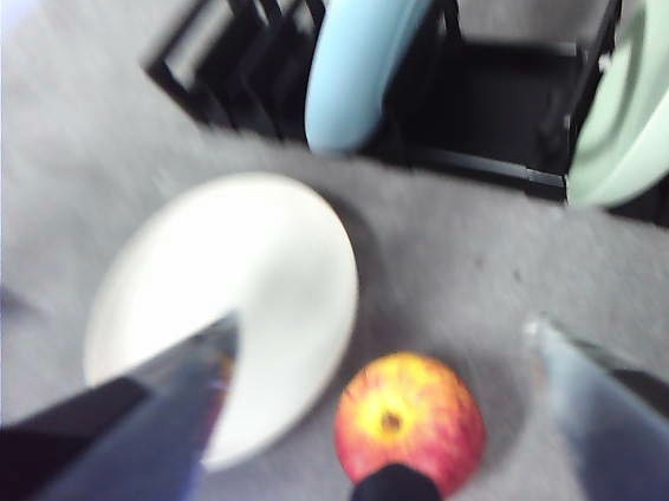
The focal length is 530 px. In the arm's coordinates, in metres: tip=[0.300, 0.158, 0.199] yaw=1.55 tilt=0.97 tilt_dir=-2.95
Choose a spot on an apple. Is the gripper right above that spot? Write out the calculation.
Apple: at (410, 417)
Spot straight below the gripper: (465, 431)
Offset right in the picture ≈ -0.023 m
Offset up in the picture ≈ 0.006 m
Picture right, in the arm's axes = (cos(yaw), sin(yaw)) = (cos(1.55), sin(1.55)) = (0.021, 1.000)
Picture up, in the arm's axes = (-sin(yaw), cos(yaw)) = (-1.000, 0.021)
Move = offset right × picture right + offset up × picture up = -0.023 × (0.021, 1.000) + 0.006 × (-1.000, 0.021) = (-0.006, -0.023) m
Goal = tip + move = (0.300, 0.158) + (-0.006, -0.023) = (0.294, 0.135) m
Distance to move = √((-0.006)² + (-0.023)²) = 0.024 m
Lined up (within 0.02 m)? 0.024 ≥ 0.02, so no
